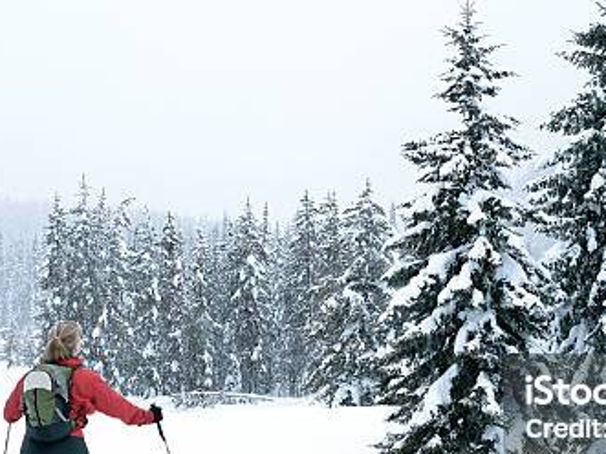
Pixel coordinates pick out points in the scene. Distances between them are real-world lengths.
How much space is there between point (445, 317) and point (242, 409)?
19.2 meters

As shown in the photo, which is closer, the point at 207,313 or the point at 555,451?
the point at 555,451

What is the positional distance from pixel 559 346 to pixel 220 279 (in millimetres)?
46872

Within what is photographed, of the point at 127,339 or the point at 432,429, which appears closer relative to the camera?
the point at 432,429

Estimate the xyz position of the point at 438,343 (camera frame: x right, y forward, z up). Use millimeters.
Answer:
(2586, 15237, -2224)

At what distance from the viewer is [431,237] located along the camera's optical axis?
15547 mm

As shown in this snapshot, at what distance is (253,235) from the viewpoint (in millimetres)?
55822

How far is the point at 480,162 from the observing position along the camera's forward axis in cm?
1530

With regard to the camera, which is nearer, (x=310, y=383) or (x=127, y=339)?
(x=310, y=383)

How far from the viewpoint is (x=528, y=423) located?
49.1ft

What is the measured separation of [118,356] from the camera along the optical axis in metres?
55.4

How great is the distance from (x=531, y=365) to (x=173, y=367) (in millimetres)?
41557

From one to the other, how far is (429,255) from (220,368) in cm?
4552

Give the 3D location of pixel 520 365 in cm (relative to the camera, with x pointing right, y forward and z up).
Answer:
(413, 1493, -262)

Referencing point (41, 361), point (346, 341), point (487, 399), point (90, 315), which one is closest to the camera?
point (41, 361)

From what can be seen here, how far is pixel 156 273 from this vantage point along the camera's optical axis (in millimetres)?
54912

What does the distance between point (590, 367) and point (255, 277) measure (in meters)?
38.6

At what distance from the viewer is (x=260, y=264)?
182ft

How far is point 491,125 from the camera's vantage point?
15550 millimetres

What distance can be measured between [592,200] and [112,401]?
45.6 feet

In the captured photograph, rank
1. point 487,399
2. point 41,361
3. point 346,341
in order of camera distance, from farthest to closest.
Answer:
point 346,341
point 487,399
point 41,361

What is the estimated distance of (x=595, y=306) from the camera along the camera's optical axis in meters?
18.5

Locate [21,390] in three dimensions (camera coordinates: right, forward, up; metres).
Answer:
(-2.70, 8.11, -1.59)
